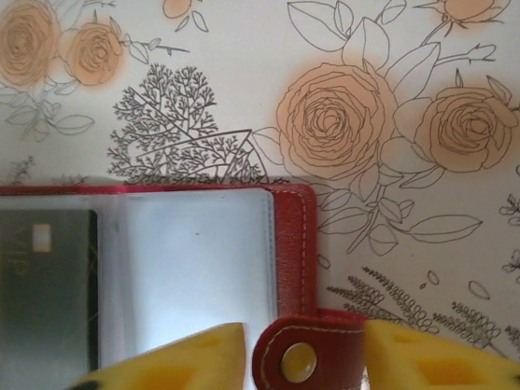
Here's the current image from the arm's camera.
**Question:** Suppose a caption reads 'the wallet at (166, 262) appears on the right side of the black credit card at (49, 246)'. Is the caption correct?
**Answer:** Yes.

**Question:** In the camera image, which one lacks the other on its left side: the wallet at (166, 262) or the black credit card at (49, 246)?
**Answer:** The black credit card.

